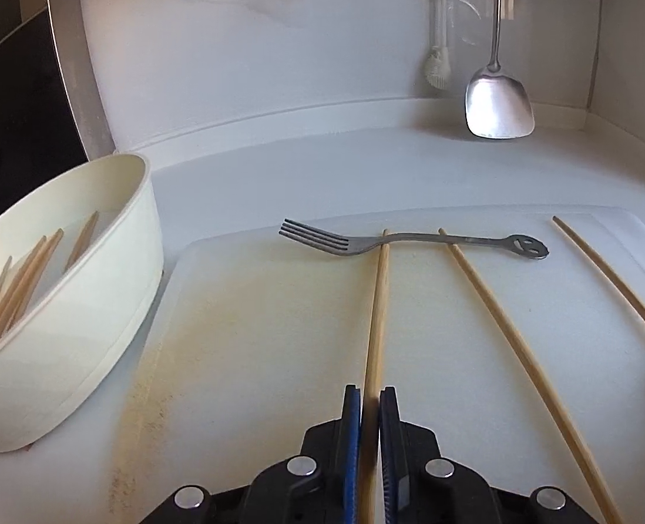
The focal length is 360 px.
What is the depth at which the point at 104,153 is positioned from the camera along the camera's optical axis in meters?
0.429

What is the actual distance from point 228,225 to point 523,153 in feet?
1.110

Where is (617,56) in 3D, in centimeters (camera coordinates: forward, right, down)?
(34.6, 42.8, -34.3)

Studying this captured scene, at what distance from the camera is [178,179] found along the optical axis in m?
0.421

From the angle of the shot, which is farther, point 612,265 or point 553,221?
point 553,221

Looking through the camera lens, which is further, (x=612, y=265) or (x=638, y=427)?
(x=612, y=265)

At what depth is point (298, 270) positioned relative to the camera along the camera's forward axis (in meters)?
0.225

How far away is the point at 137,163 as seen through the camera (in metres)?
0.270

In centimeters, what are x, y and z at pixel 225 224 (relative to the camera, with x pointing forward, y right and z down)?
(30.4, -8.4, -3.4)

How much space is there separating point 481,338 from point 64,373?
0.222m

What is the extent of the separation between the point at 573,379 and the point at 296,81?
0.452m

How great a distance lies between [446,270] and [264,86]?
0.369 m

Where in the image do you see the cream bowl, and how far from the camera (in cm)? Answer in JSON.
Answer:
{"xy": [93, 289], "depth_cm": 16.2}

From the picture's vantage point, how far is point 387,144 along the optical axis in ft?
1.347

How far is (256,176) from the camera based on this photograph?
37.8cm

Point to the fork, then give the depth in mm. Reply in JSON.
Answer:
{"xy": [355, 245], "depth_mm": 237}

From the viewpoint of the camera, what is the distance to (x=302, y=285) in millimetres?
214

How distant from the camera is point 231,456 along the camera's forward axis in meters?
0.135

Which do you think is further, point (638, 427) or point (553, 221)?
point (553, 221)
